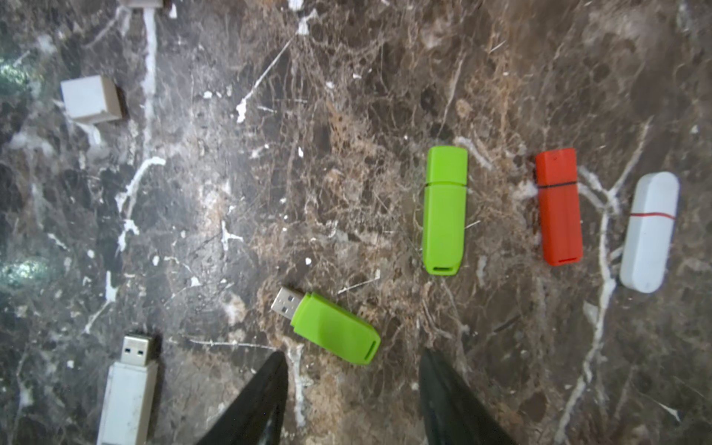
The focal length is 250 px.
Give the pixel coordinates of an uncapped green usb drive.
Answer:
(331, 327)

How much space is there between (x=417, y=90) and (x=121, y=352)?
19.5 centimetres

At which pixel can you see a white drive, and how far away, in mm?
[649, 231], 130 mm

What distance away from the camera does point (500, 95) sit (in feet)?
0.426

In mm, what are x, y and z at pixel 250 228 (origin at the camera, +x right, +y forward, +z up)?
(-53, 126, -3)

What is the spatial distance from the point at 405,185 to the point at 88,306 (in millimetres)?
169

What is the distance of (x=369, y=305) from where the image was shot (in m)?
0.132

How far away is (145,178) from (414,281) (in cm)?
14.3

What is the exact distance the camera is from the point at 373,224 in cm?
12.9

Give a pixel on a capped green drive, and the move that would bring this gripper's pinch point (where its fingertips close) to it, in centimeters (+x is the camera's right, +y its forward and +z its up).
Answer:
(443, 215), offset (4.3, 2.7, 5.3)

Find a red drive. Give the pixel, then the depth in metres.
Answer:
(559, 208), 0.126 metres

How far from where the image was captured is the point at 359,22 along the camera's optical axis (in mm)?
124

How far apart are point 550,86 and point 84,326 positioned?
26.5 cm

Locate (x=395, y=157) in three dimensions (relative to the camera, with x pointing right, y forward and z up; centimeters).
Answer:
(2.1, 12.8, 3.0)

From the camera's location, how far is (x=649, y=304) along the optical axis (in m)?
0.141

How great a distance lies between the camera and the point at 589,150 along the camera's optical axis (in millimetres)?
134

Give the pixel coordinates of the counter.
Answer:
[270, 173]

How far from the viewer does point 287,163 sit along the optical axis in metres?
0.125

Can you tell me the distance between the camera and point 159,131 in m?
0.121
